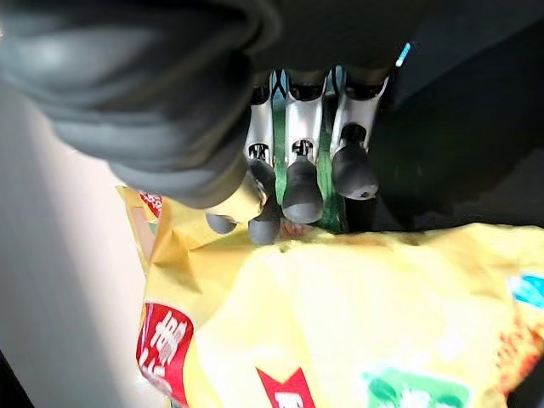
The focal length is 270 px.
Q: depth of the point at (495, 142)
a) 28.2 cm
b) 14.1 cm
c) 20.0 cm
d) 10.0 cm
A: d
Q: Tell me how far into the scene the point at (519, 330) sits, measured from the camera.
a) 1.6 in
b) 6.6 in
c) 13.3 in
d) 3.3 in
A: d
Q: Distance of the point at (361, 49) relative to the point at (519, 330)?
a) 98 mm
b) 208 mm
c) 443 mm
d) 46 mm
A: a
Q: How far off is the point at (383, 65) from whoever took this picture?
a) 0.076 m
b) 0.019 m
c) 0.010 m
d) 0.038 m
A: a
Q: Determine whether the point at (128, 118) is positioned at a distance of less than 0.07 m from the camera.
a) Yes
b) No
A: a
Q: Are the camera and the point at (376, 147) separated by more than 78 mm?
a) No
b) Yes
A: b
